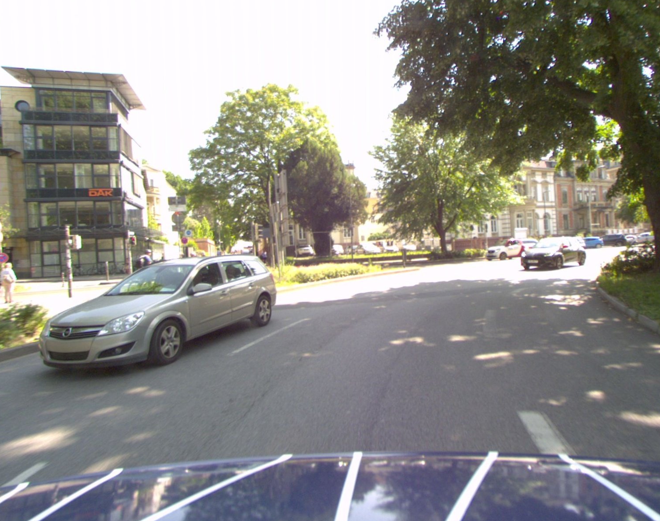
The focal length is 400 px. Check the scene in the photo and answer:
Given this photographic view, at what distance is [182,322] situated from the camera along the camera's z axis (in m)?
6.04

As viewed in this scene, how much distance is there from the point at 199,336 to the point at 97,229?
3545 centimetres

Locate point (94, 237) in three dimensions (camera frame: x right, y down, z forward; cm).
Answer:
(-2031, -204, 3649)

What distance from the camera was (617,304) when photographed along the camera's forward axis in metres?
8.58

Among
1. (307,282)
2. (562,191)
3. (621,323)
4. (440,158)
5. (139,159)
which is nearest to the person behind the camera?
(621,323)

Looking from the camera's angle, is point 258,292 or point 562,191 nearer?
point 258,292

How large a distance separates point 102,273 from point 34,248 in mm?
6026

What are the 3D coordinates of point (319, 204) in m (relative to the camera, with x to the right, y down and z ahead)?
(-0.79, -5.52, 39.48)

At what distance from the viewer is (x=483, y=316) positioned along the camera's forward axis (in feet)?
28.8

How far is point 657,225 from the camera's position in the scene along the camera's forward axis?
10538 millimetres

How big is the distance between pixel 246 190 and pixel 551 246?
3862cm

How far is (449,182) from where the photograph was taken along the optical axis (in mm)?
31726

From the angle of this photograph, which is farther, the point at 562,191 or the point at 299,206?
the point at 562,191

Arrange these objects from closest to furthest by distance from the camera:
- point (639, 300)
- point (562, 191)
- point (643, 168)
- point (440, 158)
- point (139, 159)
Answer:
point (639, 300), point (643, 168), point (440, 158), point (139, 159), point (562, 191)

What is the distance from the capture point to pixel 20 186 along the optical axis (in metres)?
36.8

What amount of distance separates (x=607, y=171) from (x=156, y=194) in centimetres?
7373

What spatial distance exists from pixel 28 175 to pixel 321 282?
108ft

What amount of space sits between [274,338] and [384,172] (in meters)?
28.8

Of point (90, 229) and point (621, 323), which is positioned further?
point (90, 229)

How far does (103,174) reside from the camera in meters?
40.1

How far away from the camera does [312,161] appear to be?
3935 cm

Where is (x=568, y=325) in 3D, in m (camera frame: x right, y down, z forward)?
(4.60, 1.24, 7.37)

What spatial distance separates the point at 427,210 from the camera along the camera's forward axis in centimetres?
3311
